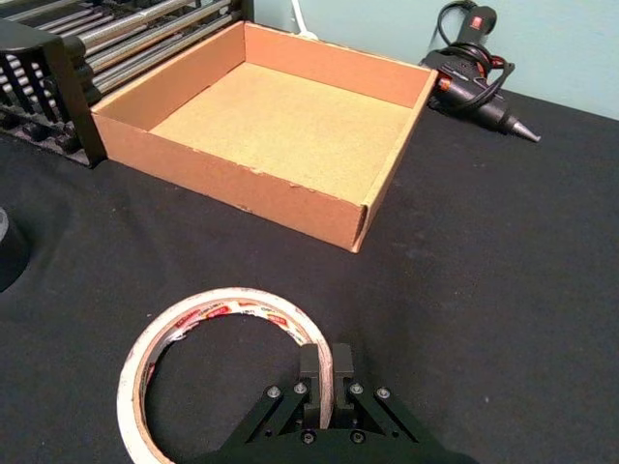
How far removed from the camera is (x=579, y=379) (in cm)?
18.9

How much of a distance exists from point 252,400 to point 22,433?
9.5cm

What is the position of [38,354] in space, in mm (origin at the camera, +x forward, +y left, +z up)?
(180, 130, -56)

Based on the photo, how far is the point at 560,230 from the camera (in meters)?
0.260

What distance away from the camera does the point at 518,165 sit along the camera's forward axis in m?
0.308

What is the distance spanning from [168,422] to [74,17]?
0.467 meters

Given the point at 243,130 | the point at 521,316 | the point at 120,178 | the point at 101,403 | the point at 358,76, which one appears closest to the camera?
the point at 101,403

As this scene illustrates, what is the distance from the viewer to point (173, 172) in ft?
0.842

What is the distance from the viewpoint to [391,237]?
246 millimetres

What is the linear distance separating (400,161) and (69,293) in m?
0.241

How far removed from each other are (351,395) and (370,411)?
1.0cm

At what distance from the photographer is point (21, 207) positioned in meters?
0.242

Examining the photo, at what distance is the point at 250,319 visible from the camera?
0.199 metres

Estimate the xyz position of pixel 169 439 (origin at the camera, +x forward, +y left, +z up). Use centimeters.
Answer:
(16.0, 6.0, -8.6)

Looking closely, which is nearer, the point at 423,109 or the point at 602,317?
the point at 602,317

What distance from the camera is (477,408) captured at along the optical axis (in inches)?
6.92

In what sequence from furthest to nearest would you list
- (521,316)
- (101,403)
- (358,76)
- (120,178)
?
(358,76) → (120,178) → (521,316) → (101,403)

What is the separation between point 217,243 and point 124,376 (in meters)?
0.091

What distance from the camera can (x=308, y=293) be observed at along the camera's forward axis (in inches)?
8.38

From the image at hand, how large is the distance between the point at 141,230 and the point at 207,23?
0.222m

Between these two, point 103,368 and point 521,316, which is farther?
point 521,316

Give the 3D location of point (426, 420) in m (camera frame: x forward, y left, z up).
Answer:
(0.171, -0.052, -0.083)
